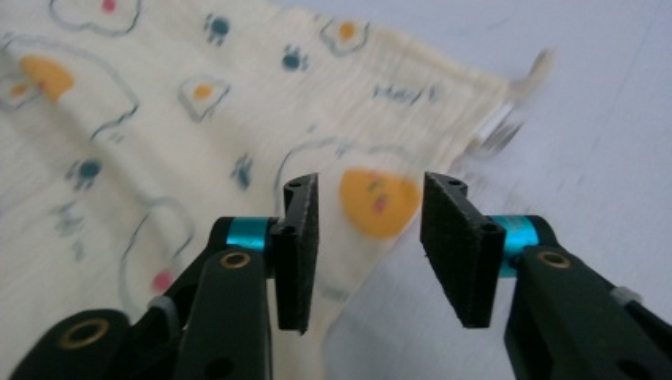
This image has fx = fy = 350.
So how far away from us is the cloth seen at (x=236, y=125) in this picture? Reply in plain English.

The distance between the lens and the cloth seen at (x=236, y=125) is 6.8 inches.

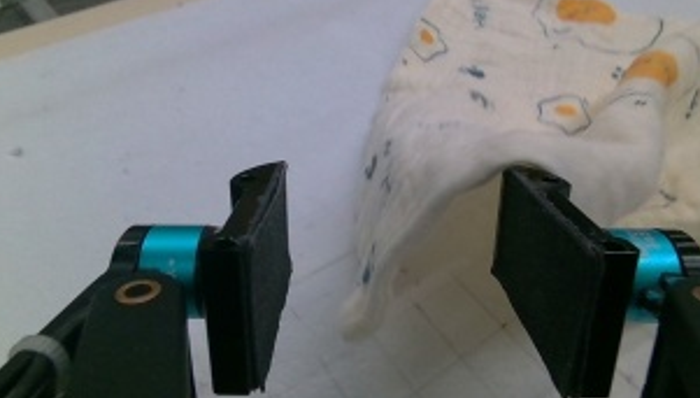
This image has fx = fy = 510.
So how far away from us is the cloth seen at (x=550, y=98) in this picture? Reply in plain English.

The distance between the lens and the cloth seen at (x=550, y=98) is 9.5 inches.

